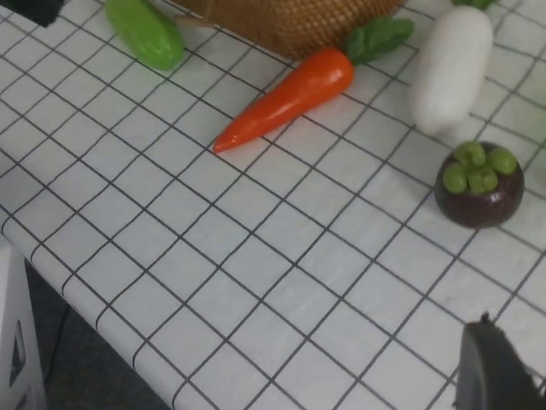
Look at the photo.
Input: From where the camera is, is the point at (64, 73) the more distant one compared to the point at (361, 150)?
Output: yes
Input: Is it the case that the point at (219, 81) lies farther from the camera than the point at (483, 298)?
Output: yes
Input: Compute the depth of the point at (191, 166) in camera coordinates.
Output: ~22.5 in
Input: how far away is the point at (171, 157) from the camera in this shot
Output: ~22.9 in
Input: distance from camera to the point at (224, 38)?
Output: ~25.8 in
